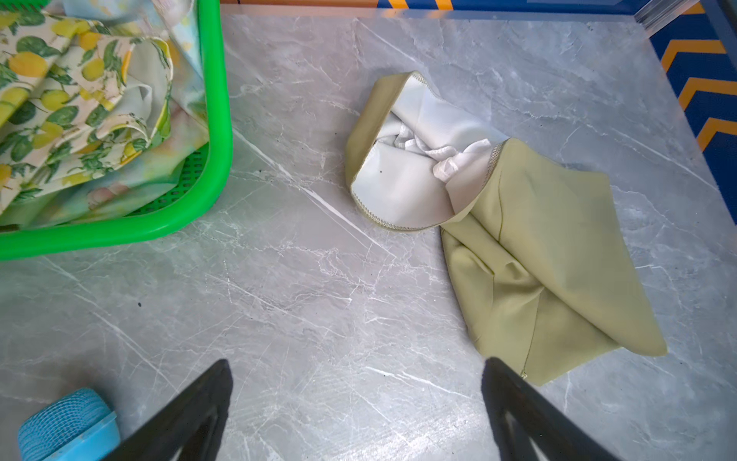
### What translation, sideways and vertical only, points the jaws at the green basket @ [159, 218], in cm?
13.5 cm to the left, then 1.4 cm up

### How much more forward travel do the fingers need to be level with the green basket, in cm?
9.5 cm

